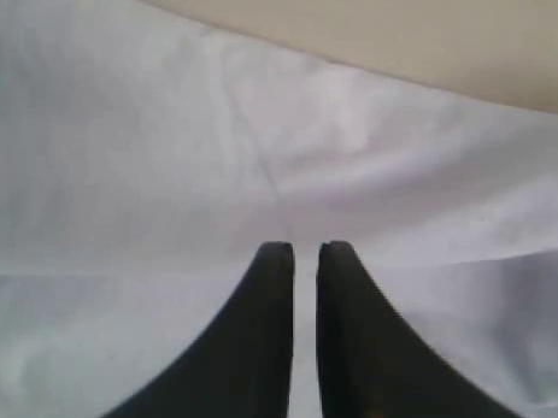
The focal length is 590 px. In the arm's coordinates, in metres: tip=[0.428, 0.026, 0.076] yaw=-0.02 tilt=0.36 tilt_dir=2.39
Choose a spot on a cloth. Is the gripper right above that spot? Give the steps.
Cloth: pixel (117, 145)
Going straight down, the gripper lands at: (372, 177)
Offset right in the picture ≈ -0.103 m
Offset up in the picture ≈ 0.006 m
Picture right, in the arm's axes = (cos(yaw), sin(yaw)) = (cos(-0.02), sin(-0.02)) = (1.000, -0.020)
Picture up, in the arm's axes = (-sin(yaw), cos(yaw)) = (0.020, 1.000)
Move = offset right × picture right + offset up × picture up = -0.103 × (1.000, -0.020) + 0.006 × (0.020, 1.000) = (-0.103, 0.008) m
Goal = tip + move = (0.428, 0.026) + (-0.103, 0.008) = (0.325, 0.034) m
Distance to move = √((-0.103)² + 0.008²) = 0.103 m
Lined up (within 0.02 m)? 0.103 ≥ 0.02, so no
